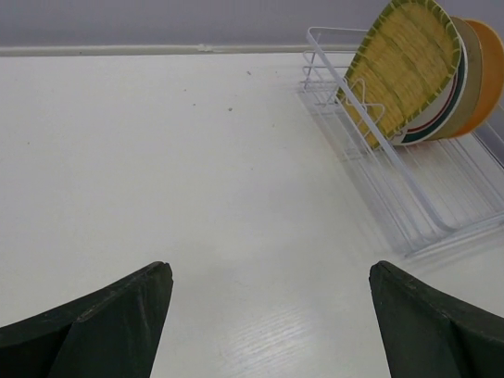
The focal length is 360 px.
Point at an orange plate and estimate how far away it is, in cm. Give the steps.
Location: (493, 48)
Endpoints: (478, 125), (488, 26)
Size in the image = √((488 − 478)² + (125 − 26)²) = 100 px
Real size ≈ 15.4 cm
Depth = focal length × real size / size in the image = 360 × 15.4 / 100 = 55.4 cm
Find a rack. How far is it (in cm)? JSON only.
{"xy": [437, 192], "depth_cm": 63.2}
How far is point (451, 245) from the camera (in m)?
0.572
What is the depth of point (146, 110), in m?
0.536
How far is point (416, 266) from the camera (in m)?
0.527
